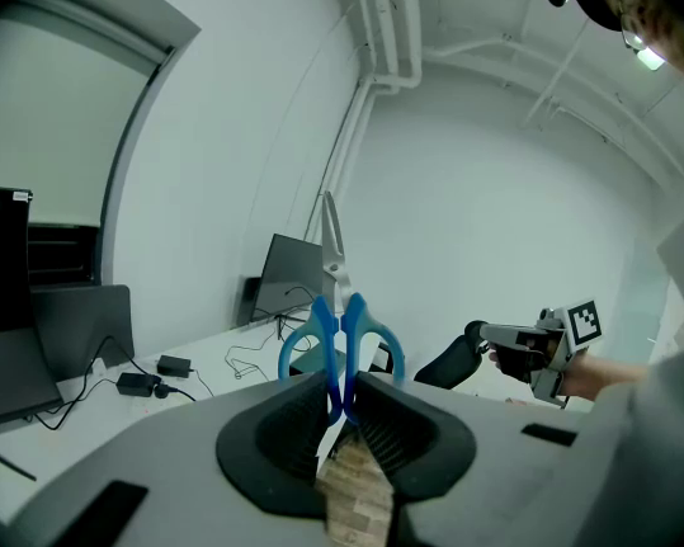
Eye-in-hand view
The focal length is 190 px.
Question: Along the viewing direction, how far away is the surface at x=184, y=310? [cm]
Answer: 61.4 centimetres

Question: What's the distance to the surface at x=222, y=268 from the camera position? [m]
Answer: 0.755 metres

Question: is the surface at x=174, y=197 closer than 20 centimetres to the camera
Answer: no

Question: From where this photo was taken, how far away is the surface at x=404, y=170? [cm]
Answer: 154.9 centimetres

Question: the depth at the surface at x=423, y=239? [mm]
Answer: 1521 millimetres

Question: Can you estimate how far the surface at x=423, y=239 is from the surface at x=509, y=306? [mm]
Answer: 963 millimetres

